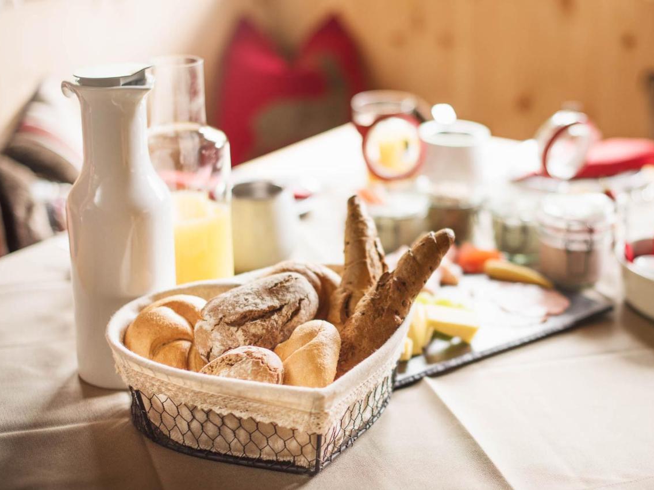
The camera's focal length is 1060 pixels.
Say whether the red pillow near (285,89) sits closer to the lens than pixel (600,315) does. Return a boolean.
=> False
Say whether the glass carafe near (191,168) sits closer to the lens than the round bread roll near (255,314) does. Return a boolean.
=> False
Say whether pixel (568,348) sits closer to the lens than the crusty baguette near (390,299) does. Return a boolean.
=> False
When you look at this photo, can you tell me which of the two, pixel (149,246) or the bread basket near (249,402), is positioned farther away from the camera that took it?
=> pixel (149,246)
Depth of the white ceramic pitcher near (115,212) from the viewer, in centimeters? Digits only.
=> 92.2
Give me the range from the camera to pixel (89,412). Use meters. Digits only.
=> 0.944
